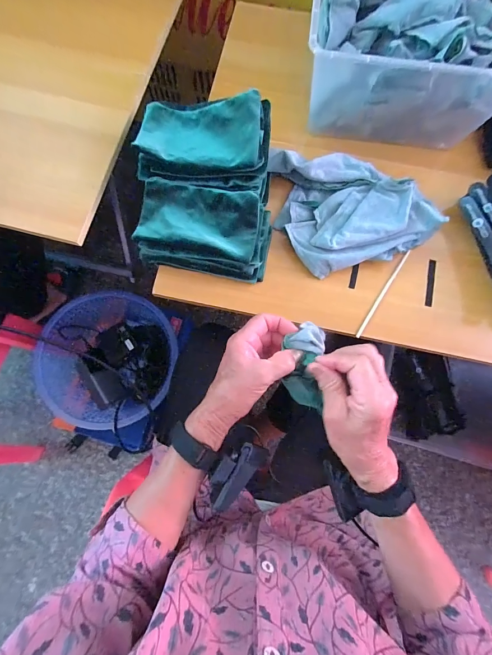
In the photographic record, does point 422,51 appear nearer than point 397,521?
No

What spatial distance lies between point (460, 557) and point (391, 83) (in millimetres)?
1104

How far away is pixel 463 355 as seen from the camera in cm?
43.8

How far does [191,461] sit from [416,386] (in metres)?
0.708

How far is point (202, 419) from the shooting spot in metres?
0.331

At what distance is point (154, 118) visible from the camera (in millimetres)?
426

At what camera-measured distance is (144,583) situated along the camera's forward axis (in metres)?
0.312

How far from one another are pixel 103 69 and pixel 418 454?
1.303 m

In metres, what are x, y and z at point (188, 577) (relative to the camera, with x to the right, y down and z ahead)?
(-0.054, 0.233, 0.293)

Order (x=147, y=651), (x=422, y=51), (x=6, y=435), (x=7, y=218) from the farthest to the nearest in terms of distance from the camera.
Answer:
(x=6, y=435) → (x=7, y=218) → (x=422, y=51) → (x=147, y=651)

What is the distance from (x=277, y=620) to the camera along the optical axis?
10.08 inches

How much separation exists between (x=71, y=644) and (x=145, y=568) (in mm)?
78

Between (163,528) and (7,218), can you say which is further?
(7,218)

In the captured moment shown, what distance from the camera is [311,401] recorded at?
346 millimetres

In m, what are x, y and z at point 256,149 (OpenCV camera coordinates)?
(0.013, -0.223, 0.393)

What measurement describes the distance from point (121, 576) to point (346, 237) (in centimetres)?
47.0

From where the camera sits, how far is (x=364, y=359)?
30.4cm

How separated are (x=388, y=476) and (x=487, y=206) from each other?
40.7cm

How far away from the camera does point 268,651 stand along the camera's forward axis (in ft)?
0.739

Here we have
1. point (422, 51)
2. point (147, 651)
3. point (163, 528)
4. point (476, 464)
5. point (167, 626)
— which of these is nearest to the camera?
point (147, 651)

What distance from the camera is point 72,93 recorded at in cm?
77.6

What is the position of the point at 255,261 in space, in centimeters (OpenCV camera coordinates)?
(1.3, -9.1, 43.3)

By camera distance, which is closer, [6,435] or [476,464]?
[476,464]
